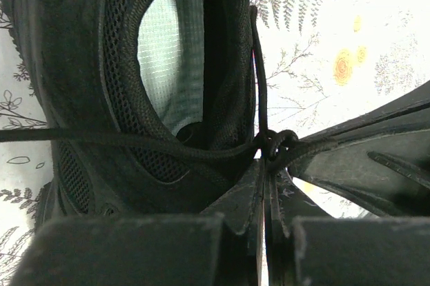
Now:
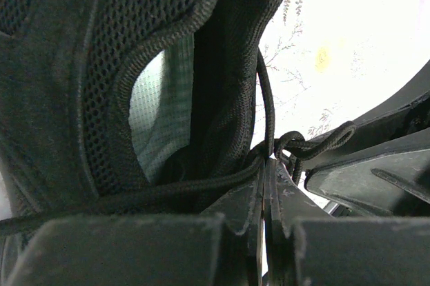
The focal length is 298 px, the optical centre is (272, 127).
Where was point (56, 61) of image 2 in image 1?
[84, 8]
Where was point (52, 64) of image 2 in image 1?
[82, 10]
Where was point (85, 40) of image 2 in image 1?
out of view
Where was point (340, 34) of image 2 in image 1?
[360, 46]
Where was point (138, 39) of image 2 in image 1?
out of view
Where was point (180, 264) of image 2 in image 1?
on the gripper
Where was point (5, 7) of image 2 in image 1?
out of view
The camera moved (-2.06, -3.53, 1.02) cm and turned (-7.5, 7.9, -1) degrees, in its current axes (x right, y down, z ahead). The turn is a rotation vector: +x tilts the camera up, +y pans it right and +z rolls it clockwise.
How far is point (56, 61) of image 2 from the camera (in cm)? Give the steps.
Match in image 1: (84, 8)
Lens distortion: small
Without the rotation = (84, 8) rotated by (7.5, -7.9, 1) degrees = (7, -61)
Shift in y = -61 - 61 = -122 px
Pixels from centre = -61 - 127 = -188 px
Depth = (focal length * move down - pixels from centre * move ahead) / shift = (298 * (-3.53) - (-188) * 1.02) / (-122) = (-1051.94 - (-191.76)) / (-122) = -860.18 / (-122) = 7.1 cm
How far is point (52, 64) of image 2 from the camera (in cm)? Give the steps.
Match in image 1: (82, 10)
Lens distortion: small
Without the rotation = (82, 10) rotated by (7.5, -7.9, 1) degrees = (4, -59)
Shift in y = -59 - 64 = -123 px
Pixels from centre = -59 - 127 = -186 px
Depth = (focal length * move down - pixels from centre * move ahead) / shift = (298 * (-3.53) - (-186) * 1.02) / (-123) = (-1051.94 - (-189.72)) / (-123) = -862.22 / (-123) = 7.0 cm
